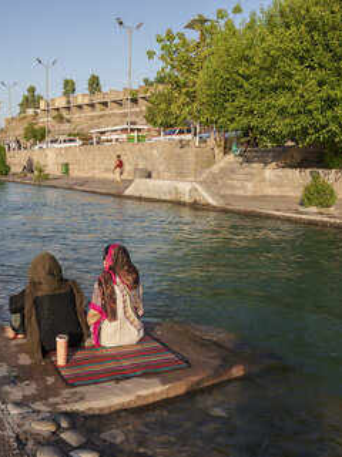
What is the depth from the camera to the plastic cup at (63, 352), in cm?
430.9
